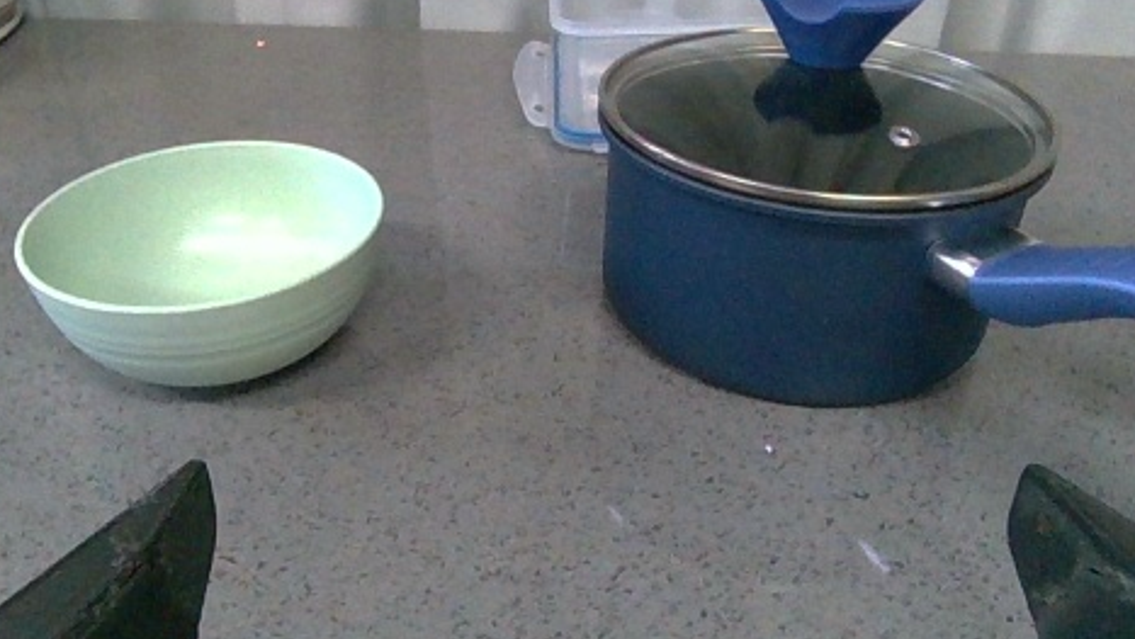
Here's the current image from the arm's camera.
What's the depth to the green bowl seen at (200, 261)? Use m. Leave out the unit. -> 0.418
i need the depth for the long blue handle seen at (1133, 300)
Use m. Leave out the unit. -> 0.260
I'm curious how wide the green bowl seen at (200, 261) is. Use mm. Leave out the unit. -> 123
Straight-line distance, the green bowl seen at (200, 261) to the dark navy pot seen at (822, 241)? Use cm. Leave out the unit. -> 25.8
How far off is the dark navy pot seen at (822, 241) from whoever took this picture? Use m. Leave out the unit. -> 0.311
